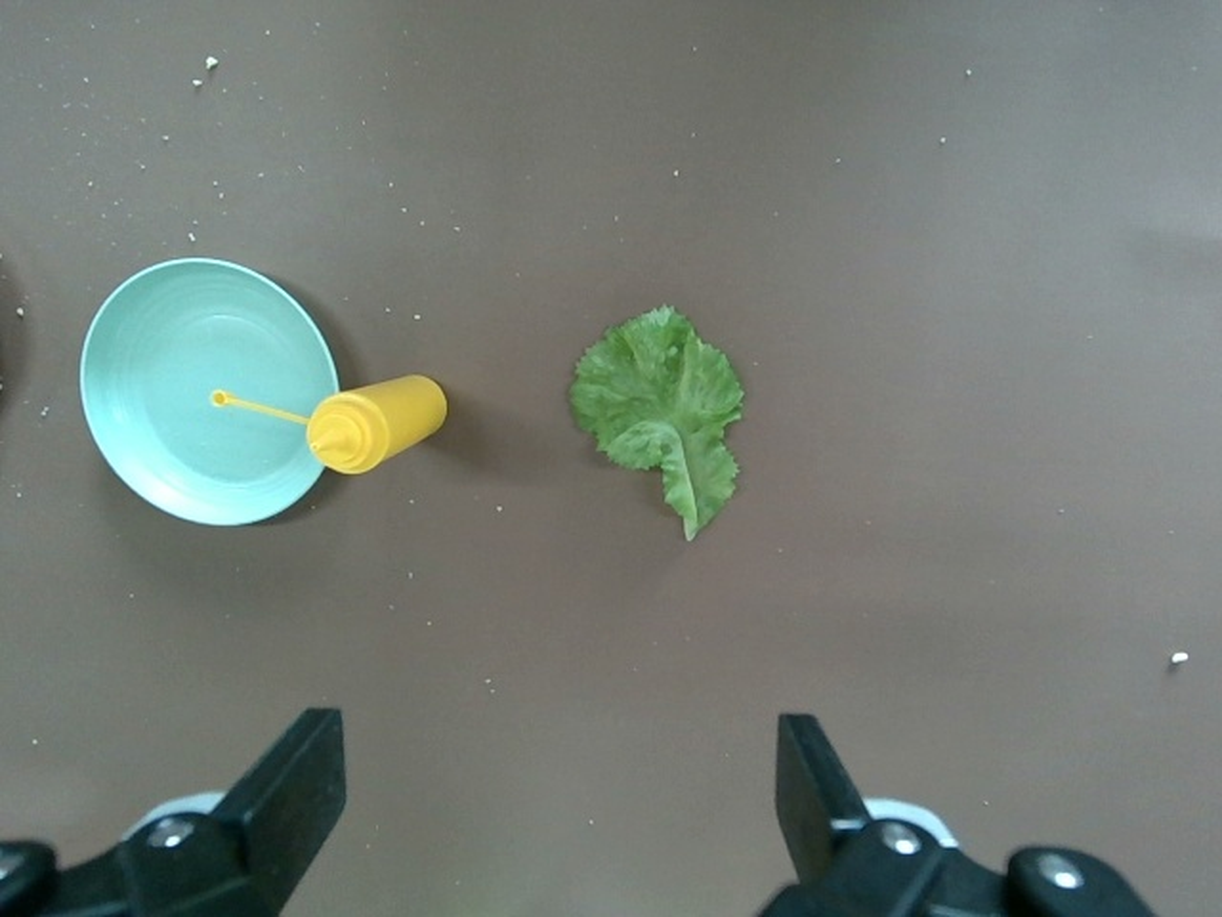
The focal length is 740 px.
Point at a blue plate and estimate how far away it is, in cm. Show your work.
Pixel: (188, 329)
Endpoints: (182, 517), (230, 263)
Apparent size = √((230 - 182)² + (517 - 263)²) = 258 px
Physical size ≈ 19.6 cm
Distance from the camera = focal length · physical size / apparent size = 740 · 19.6 / 258 = 56.2 cm
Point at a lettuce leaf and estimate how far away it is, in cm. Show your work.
Pixel: (655, 392)
Endpoints: (602, 340), (736, 477)
Apparent size = √((736 - 602)² + (477 - 340)²) = 192 px
Physical size ≈ 14.3 cm
Distance from the camera = focal length · physical size / apparent size = 740 · 14.3 / 192 = 55.1 cm
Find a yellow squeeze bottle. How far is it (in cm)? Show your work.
Pixel: (367, 425)
Endpoints: (360, 388), (393, 453)
Apparent size = √((393 - 360)² + (453 - 388)²) = 73 px
Physical size ≈ 4.2 cm
Distance from the camera = focal length · physical size / apparent size = 740 · 4.2 / 73 = 42.6 cm
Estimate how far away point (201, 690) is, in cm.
61.8
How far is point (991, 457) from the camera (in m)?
0.549
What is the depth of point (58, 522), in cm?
59.6
